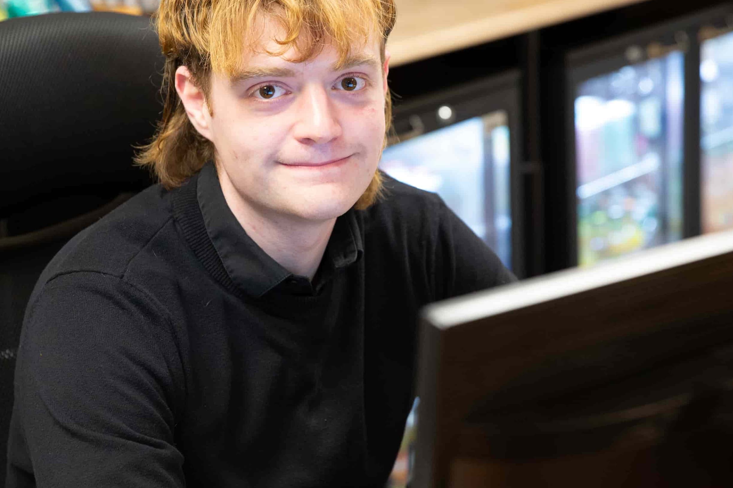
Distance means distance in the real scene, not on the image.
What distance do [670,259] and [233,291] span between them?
63 centimetres

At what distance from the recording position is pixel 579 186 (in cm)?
303

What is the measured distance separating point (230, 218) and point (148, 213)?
0.09 m

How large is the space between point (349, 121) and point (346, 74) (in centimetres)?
5

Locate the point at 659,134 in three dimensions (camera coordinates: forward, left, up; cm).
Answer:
(323, -80, 30)

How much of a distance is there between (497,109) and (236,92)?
1472 mm

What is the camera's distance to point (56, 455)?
3.46 feet

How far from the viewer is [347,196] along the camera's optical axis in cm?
117

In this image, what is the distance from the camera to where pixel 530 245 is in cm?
284

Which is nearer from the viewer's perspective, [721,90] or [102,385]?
[102,385]

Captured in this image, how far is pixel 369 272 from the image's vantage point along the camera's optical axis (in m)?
1.37

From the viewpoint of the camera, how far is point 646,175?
3299 mm

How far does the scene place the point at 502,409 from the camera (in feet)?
2.04

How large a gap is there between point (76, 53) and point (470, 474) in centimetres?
92

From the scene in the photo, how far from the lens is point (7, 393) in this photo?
1360 millimetres

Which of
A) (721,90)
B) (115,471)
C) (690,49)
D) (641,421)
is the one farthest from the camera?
(721,90)

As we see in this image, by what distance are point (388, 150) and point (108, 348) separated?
138cm

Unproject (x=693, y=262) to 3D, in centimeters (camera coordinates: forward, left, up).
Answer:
(65, -18, -1)

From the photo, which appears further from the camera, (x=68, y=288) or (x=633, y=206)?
(x=633, y=206)

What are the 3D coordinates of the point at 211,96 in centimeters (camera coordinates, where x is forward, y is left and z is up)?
(120, 16, 15)

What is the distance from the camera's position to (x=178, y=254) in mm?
1197

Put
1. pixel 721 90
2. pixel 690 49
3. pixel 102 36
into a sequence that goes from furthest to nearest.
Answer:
pixel 721 90 > pixel 690 49 > pixel 102 36

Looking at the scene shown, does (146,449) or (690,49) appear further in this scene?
(690,49)
